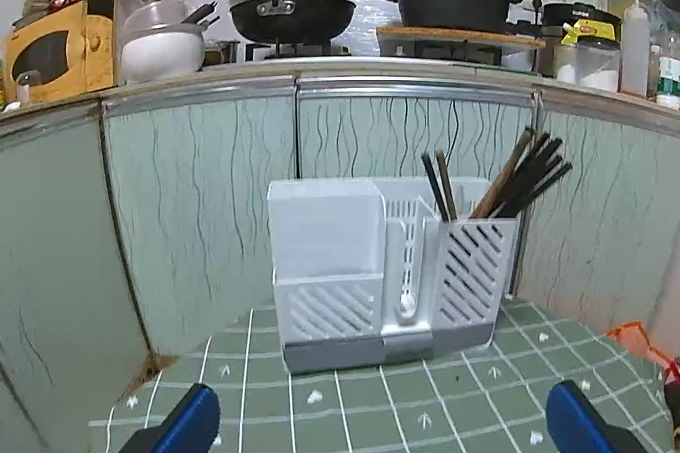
Determine the physical width of the white utensil holder. (in inches) 9.6
Need depth of the microwave from the camera. (in inches) 27.3
Guess how far the white utensil holder is from the lens. (in inches) 14.8
